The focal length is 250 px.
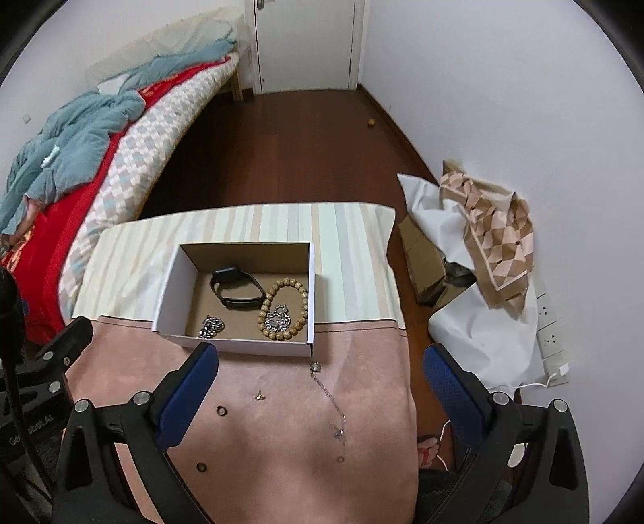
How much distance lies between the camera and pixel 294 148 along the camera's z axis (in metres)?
1.26

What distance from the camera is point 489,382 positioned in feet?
1.60

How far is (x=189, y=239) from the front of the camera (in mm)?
372

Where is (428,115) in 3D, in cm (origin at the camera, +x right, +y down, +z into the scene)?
(53.2, -77.5, 94.9)

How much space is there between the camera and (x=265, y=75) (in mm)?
1610

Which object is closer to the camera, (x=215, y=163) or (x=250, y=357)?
(x=250, y=357)

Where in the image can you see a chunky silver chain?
(209, 325)

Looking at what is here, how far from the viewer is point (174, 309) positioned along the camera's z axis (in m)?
0.27

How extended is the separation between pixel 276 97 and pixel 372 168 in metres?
1.27

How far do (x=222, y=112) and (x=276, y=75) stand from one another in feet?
1.95

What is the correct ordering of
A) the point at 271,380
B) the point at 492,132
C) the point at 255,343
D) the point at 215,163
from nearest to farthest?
the point at 255,343 → the point at 271,380 → the point at 492,132 → the point at 215,163

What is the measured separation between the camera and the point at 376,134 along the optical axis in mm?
1377

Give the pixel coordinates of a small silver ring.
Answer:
[315, 367]

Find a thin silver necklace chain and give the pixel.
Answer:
[328, 396]

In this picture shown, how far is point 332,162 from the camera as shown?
3.948 feet

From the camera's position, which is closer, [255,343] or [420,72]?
[255,343]

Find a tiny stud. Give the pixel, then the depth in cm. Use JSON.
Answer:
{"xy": [259, 396], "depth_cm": 26.4}

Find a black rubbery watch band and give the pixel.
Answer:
(236, 288)

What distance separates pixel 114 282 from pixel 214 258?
0.749ft

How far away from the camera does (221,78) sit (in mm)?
1014

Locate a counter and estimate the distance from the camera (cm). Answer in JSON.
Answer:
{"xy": [281, 463], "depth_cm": 22.4}

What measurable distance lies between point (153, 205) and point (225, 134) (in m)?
0.70

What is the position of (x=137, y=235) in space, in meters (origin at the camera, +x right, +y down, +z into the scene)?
(-0.355, -0.074, 0.383)
